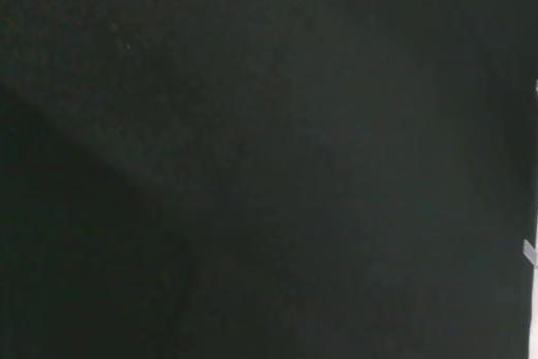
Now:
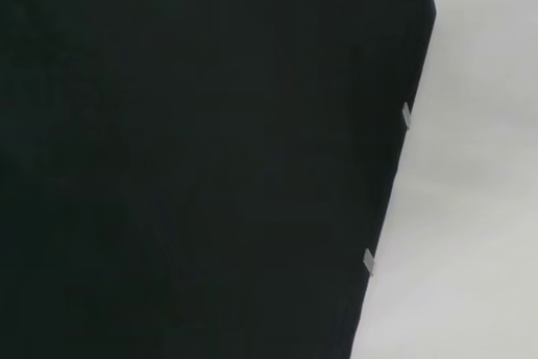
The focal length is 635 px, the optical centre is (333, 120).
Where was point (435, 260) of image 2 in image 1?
out of view
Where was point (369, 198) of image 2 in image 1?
[517, 186]
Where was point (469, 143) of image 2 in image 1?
out of view
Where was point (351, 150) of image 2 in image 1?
[487, 138]
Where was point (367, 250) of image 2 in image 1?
[526, 242]
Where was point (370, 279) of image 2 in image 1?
[535, 271]
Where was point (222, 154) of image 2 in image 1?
[350, 160]
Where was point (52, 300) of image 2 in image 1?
[207, 324]
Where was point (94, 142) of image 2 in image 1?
[221, 165]
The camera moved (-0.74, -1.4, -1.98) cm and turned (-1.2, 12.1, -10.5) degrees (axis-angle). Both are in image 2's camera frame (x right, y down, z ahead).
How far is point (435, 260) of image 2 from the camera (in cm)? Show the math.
Same point in image 1: out of view, so can't triangulate
Estimated depth ≈ 83.7 cm
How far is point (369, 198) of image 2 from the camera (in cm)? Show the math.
Same point in image 1: (517, 186)
Lens distortion: small
Corrected for the turn = (517, 186) rotated by (1.2, -12.1, 10.5) degrees = (365, 190)
Disparity in y = 190 − 198 = -8 px, too small to triangulate
Estimated depth ≈ 85.1 cm
